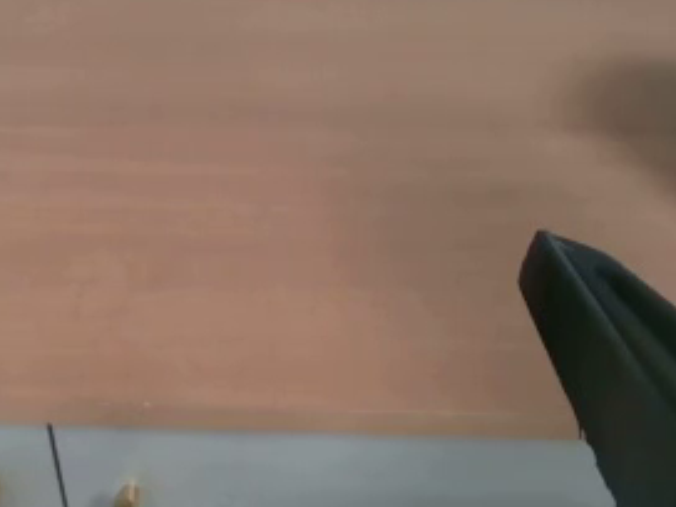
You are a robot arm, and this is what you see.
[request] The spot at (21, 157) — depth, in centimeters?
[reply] Around 50.3 cm.
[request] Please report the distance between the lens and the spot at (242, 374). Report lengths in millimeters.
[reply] Around 389 mm.
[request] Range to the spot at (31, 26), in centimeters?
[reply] 64.5 cm from the camera.
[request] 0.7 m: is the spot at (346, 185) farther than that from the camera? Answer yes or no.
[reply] no
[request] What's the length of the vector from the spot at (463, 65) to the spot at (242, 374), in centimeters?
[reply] Around 36.6 cm.
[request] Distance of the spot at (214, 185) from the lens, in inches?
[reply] That's 19.9 in.
